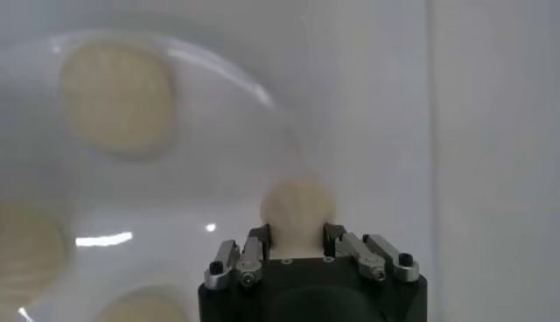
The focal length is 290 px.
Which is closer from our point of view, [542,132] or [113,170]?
[113,170]

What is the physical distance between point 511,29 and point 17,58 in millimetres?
563

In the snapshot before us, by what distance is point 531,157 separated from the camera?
391 mm

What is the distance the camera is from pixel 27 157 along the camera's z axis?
214 mm

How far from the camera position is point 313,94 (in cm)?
32.6

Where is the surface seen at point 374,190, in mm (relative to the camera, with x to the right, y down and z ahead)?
(115, 30, 361)

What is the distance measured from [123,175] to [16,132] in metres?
0.08

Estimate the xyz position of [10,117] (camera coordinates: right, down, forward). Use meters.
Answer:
(-0.197, -0.035, 0.206)

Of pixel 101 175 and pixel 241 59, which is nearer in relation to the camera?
pixel 101 175

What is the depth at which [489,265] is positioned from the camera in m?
0.40

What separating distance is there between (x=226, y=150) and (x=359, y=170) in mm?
167

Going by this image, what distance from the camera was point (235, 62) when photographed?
0.937 ft

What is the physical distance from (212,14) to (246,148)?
13.6cm

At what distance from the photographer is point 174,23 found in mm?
266

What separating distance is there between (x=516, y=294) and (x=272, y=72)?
0.44m

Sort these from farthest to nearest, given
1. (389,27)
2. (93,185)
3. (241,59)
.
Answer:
1. (389,27)
2. (241,59)
3. (93,185)

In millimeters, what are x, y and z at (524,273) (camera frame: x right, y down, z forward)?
(335, 148, 395)

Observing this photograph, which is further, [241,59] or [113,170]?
[241,59]

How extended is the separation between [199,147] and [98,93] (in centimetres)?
8.9

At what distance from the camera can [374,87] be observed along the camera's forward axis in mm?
363

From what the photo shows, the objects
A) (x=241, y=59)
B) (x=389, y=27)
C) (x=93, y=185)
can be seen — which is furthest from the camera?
(x=389, y=27)

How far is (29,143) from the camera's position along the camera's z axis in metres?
0.21

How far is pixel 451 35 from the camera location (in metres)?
0.40
